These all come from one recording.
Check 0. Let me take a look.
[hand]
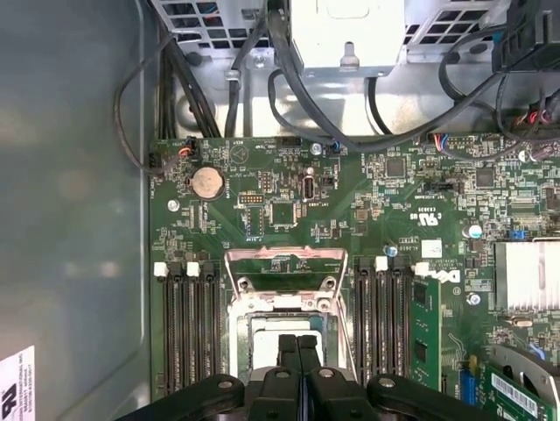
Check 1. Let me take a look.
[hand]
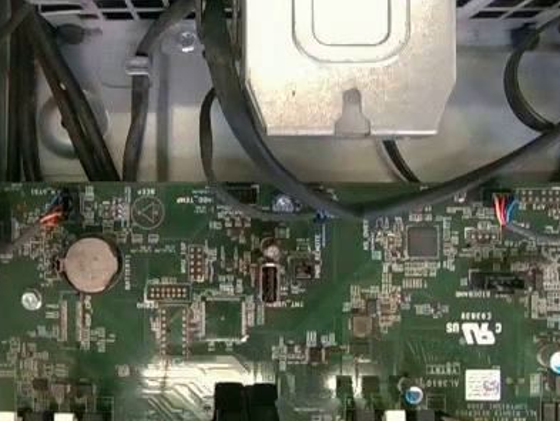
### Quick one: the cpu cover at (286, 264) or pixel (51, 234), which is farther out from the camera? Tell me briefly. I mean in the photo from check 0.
The cpu cover at (286, 264) is more distant.

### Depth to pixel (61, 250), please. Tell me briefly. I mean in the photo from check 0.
Depth: 14.1 centimeters.

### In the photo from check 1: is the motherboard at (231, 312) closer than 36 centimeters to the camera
yes

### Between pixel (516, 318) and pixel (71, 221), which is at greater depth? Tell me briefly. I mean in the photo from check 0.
Probably pixel (516, 318).

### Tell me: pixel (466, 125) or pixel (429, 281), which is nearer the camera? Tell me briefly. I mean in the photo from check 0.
Should be pixel (429, 281).

